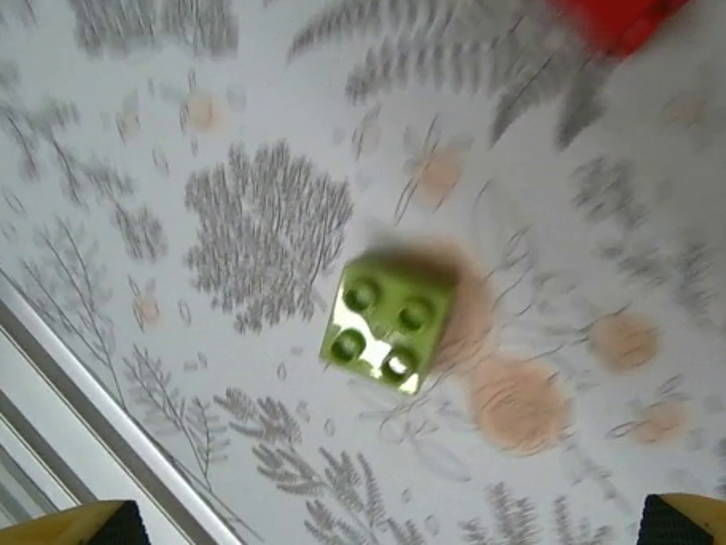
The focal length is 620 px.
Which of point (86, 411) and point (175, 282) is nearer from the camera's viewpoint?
point (175, 282)

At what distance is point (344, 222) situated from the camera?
0.644ft

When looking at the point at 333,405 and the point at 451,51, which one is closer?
the point at 451,51

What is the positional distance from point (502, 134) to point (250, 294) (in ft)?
0.315

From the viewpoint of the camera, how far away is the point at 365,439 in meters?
0.208

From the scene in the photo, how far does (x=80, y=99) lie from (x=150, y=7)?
0.133 ft

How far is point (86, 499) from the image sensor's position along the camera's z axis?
0.246 meters

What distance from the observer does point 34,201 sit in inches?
8.97

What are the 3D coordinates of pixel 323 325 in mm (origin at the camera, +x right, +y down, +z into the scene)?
(-13, 18, 205)

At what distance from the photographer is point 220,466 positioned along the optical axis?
226 millimetres

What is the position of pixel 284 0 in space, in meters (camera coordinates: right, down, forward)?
(-0.024, -0.082, 0.189)

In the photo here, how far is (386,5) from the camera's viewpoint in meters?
0.181

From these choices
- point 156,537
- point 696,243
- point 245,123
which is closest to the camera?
point 696,243

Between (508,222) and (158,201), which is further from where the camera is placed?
(158,201)

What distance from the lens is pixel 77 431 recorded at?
240 millimetres

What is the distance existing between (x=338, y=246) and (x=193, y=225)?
0.169ft

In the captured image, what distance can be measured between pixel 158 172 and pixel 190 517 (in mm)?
128

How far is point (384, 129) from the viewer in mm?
188

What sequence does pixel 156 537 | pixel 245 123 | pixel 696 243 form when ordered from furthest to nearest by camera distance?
pixel 156 537 → pixel 245 123 → pixel 696 243

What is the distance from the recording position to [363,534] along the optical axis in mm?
215

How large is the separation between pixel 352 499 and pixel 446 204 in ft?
0.349

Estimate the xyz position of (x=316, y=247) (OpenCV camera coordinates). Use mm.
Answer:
(-15, -8, 201)

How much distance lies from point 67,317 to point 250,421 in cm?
8.0
